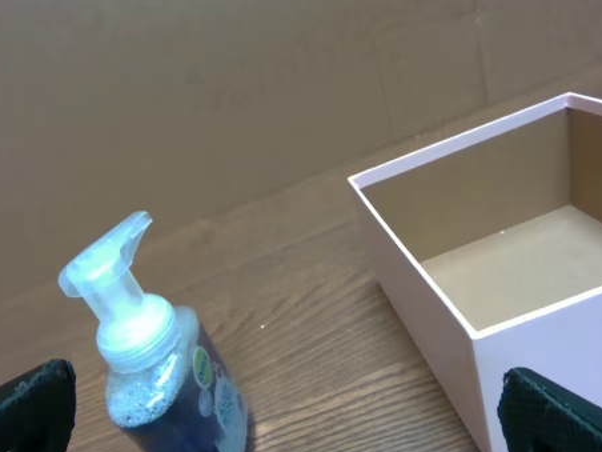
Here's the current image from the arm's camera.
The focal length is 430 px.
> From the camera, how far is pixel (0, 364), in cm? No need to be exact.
about 47 cm
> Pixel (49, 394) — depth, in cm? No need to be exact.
about 8 cm
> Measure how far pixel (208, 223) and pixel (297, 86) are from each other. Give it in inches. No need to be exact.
about 9 in
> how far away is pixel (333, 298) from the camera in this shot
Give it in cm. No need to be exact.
about 38 cm
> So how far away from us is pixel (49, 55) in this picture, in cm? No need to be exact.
about 49 cm
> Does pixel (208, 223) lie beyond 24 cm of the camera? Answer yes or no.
yes
